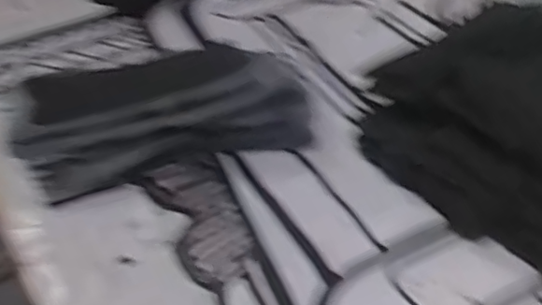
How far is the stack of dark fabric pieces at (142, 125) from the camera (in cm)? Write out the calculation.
Opposite edges: (12, 151), (301, 83)
True size ≈ 27.9 cm
Size in pixels = √((301 - 12)² + (151 - 83)²) = 297 px
Focal length ≈ 630 px
Depth = focal length × true size / size in pixels = 630 × 27.9 / 297 = 59.2 cm
